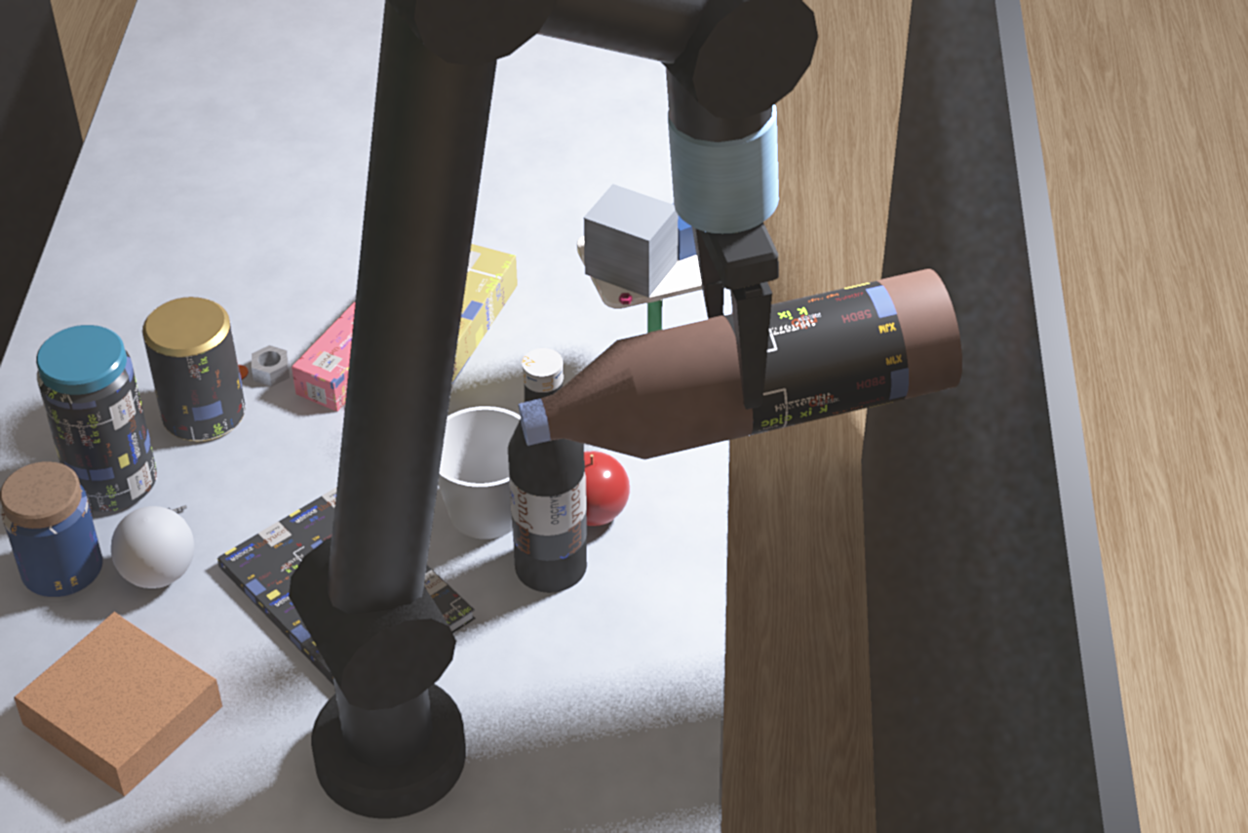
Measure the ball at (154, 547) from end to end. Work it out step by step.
Actual size ≈ 6.4 cm
Endpoints: (111, 547), (193, 547)
Size in the image = 193 - 111 = 82 px
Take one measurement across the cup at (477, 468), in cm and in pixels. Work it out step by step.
Actual size ≈ 10.9 cm
Endpoints: (472, 537), (482, 406)
Size in the image = √((482 - 472)² + (537 - 406)²) = 131 px
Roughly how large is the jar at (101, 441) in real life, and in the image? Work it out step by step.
Actual size ≈ 16.3 cm
Endpoints: (73, 326), (118, 509)
Size in the image = √((118 - 73)² + (509 - 326)²) = 188 px
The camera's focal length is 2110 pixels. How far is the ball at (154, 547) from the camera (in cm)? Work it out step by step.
Depth = focal length × actual size / size in the image = 2110 × 6.4 / 82 = 164.7 cm
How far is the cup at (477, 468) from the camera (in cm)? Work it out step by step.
Depth = focal length × actual size / size in the image = 2110 × 10.9 / 131 = 175.6 cm
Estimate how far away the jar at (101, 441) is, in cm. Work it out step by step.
Depth = focal length × actual size / size in the image = 2110 × 16.3 / 188 = 182.9 cm
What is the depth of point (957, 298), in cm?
190.4
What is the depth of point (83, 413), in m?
1.69
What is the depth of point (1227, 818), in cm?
257.1
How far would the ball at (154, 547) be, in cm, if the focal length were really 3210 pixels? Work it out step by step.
Depth = focal length × actual size / size in the image = 3210 × 6.4 / 82 = 250.5 cm
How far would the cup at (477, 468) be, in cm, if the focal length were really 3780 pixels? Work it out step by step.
Depth = focal length × actual size / size in the image = 3780 × 10.9 / 131 = 314.5 cm
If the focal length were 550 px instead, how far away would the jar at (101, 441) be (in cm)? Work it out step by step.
Depth = focal length × actual size / size in the image = 550 × 16.3 / 188 = 47.7 cm
